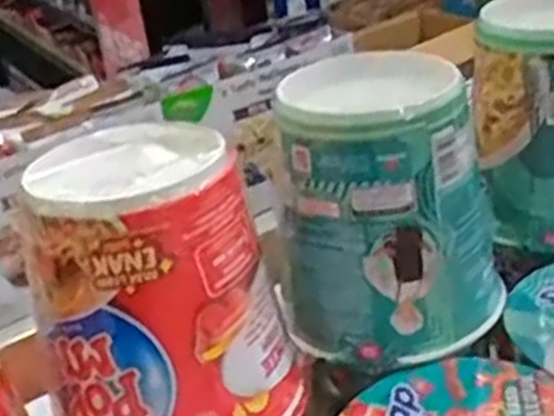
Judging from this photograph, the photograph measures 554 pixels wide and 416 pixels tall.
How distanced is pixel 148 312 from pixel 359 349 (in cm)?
10.5

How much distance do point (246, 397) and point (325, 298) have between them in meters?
0.064

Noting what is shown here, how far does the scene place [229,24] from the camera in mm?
2574

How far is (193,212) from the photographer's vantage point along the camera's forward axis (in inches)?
12.72

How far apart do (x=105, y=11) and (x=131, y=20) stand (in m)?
0.148

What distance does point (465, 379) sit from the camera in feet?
1.241

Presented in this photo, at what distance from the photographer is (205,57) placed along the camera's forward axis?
70.8cm

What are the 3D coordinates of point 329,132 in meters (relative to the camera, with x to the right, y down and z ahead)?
(0.021, -0.030, 0.364)

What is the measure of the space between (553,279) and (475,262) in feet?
0.187

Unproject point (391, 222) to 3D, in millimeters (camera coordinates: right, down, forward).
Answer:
(47, 6, 369)

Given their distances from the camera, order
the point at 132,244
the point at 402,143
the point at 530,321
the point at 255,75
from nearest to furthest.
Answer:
1. the point at 132,244
2. the point at 402,143
3. the point at 530,321
4. the point at 255,75

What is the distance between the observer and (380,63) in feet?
1.384

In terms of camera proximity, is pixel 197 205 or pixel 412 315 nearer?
pixel 197 205

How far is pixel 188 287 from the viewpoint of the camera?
327mm

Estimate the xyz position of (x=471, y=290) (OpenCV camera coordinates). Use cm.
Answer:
(8.4, 3.6, 39.1)

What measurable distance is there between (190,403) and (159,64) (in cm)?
41.9

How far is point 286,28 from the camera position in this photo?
0.740 meters

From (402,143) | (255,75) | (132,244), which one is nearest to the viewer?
(132,244)

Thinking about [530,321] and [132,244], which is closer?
[132,244]

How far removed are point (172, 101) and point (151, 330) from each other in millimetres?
358

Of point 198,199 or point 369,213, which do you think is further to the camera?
point 369,213

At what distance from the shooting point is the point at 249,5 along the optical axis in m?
2.534

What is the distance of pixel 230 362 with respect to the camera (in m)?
0.341
